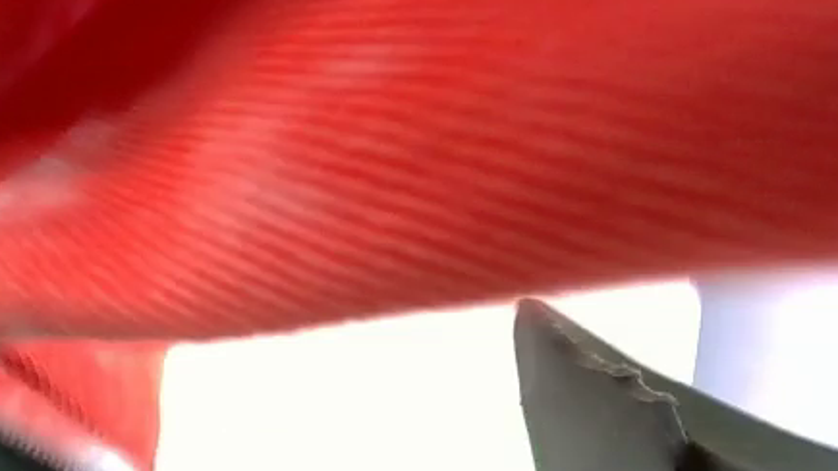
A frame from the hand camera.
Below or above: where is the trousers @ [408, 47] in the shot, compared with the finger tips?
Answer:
Above.
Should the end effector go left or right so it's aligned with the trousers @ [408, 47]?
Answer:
Right.
